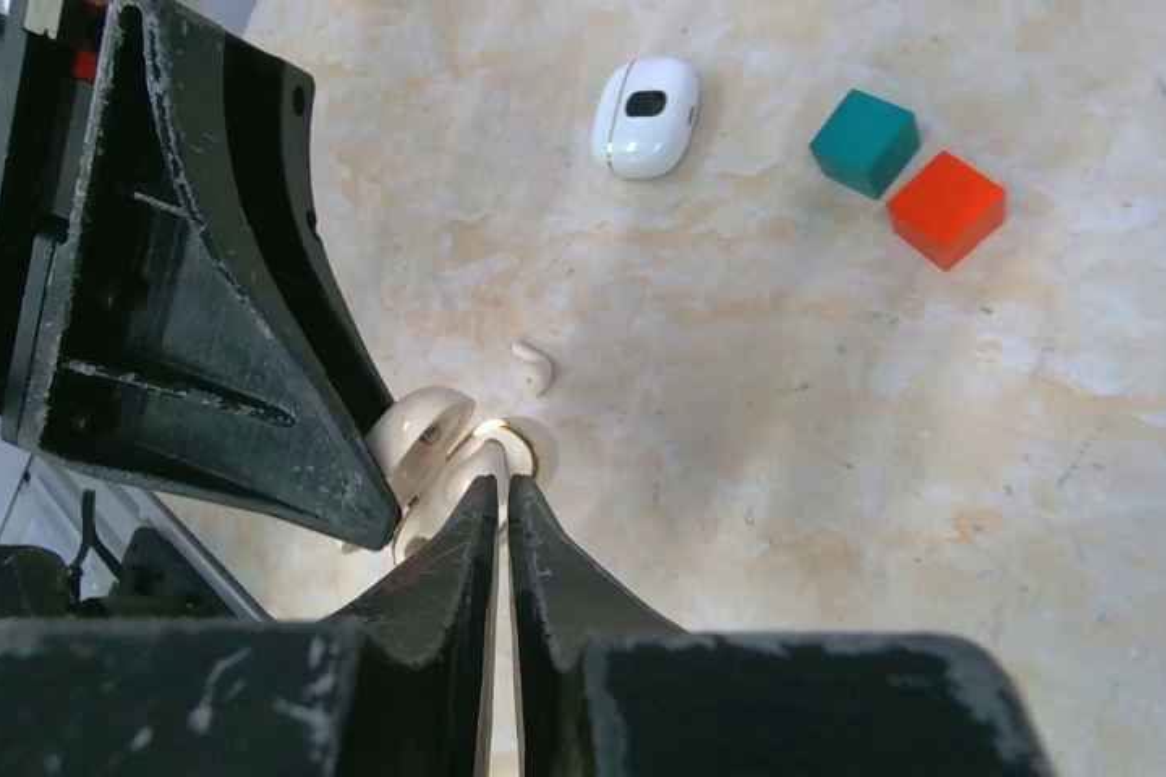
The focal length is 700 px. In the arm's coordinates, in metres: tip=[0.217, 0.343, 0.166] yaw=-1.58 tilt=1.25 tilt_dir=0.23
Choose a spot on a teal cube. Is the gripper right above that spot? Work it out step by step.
Teal cube: at (867, 143)
Where the gripper would land: (732, 546)
Error right in the picture ≈ 0.071 m
Error up in the picture ≈ 0.134 m
Picture right, in the arm's axes = (cos(yaw), sin(yaw)) = (cos(-1.58), sin(-1.58)) = (-0.009, -1.000)
Picture up, in the arm's axes = (-sin(yaw), cos(yaw)) = (1.000, -0.009)
Move = error right × picture right + error up × picture up = 0.071 × (-0.009, -1.000) + 0.134 × (1.000, -0.009) = (0.133, -0.072) m
Target = tip + move = (0.217, 0.343) + (0.133, -0.072) = (0.350, 0.271) m
Distance to move = √(0.133² + (-0.072)²) = 0.151 m
Lined up (within 0.02 m)? 0.151 ≥ 0.02, so no
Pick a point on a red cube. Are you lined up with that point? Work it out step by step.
Red cube: at (946, 208)
Where the gripper would land: (732, 546)
Error right in the picture ≈ 0.090 m
Error up in the picture ≈ 0.102 m
Picture right, in the arm's axes = (cos(yaw), sin(yaw)) = (cos(-1.58), sin(-1.58)) = (-0.009, -1.000)
Picture up, in the arm's axes = (-sin(yaw), cos(yaw)) = (1.000, -0.009)
Move = error right × picture right + error up × picture up = 0.090 × (-0.009, -1.000) + 0.102 × (1.000, -0.009) = (0.101, -0.091) m
Target = tip + move = (0.217, 0.343) + (0.101, -0.091) = (0.318, 0.252) m
Distance to move = √(0.101² + (-0.091)²) = 0.136 m
Lined up (within 0.02 m)? 0.136 ≥ 0.02, so no
